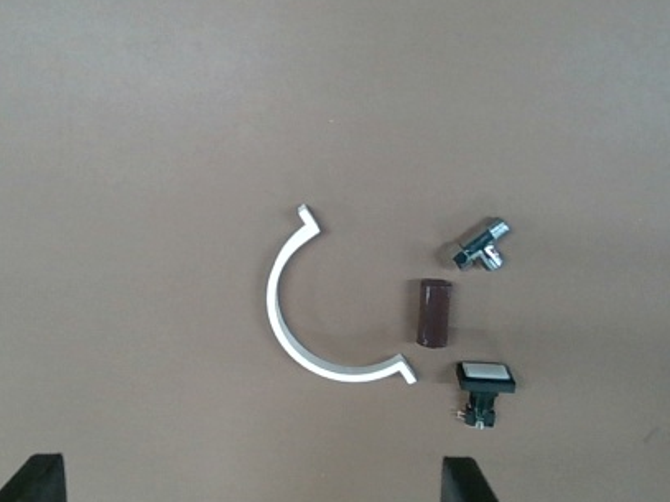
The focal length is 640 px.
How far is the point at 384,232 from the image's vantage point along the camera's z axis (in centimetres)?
61.5

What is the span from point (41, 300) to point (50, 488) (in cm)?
54.7

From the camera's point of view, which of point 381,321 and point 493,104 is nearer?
point 493,104

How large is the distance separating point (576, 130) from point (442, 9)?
16.5 centimetres

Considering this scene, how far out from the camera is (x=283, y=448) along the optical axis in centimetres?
66.0

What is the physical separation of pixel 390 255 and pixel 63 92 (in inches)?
13.81

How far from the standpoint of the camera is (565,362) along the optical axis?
25.11 inches

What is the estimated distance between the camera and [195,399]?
0.65 m

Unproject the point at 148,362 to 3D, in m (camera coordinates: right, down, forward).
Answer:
(-0.191, 0.115, 0.644)

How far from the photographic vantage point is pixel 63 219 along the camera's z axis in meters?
0.62

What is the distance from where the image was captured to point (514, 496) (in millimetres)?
666

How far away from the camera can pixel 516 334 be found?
0.63 m

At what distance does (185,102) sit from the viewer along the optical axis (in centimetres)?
59.4

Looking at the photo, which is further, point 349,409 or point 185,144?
point 349,409

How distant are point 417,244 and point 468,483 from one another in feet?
1.60

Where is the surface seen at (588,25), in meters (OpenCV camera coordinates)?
(0.224, -0.200, 0.578)

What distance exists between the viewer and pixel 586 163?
0.60m

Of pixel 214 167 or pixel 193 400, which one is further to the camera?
pixel 193 400

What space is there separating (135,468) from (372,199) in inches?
14.93

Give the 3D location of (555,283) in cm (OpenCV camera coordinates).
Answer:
(21.0, 3.1, 62.3)

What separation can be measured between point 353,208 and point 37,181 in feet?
1.02
